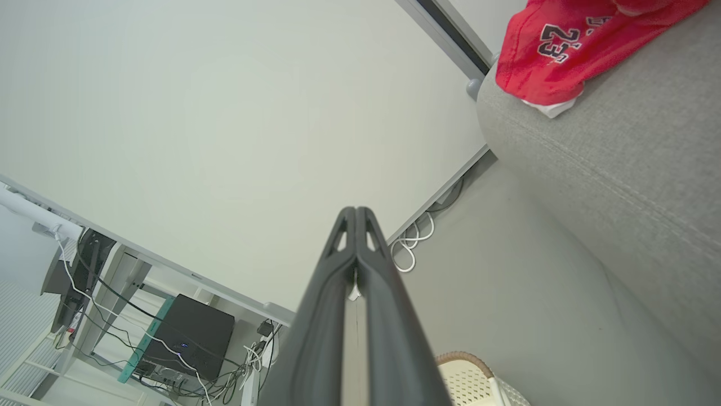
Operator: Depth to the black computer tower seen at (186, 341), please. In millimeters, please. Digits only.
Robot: 1769
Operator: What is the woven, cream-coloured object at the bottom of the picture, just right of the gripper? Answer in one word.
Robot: Basket
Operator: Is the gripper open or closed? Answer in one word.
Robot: Closed
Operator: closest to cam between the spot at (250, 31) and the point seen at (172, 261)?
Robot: spot at (250, 31)
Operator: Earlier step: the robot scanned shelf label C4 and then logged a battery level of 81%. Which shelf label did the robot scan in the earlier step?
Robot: The robot scanned shelf label C4.
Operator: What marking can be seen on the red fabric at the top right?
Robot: The number 23, in black
